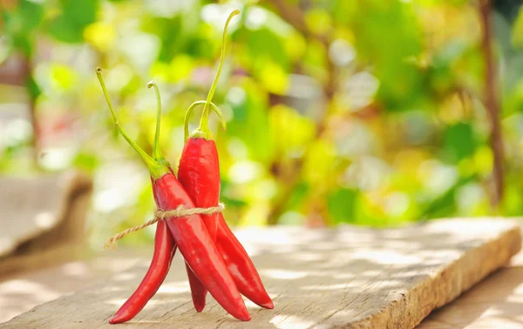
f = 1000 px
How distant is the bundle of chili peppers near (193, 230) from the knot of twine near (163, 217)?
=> 1.6 cm
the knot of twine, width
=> 0.5 cm
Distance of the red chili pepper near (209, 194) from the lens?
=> 45.4 cm
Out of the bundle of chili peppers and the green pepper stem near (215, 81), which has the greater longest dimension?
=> the bundle of chili peppers
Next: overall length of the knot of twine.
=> 5.7 cm
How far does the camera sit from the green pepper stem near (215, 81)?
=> 45.3 cm
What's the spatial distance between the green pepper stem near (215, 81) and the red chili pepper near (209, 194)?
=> 5.1 cm
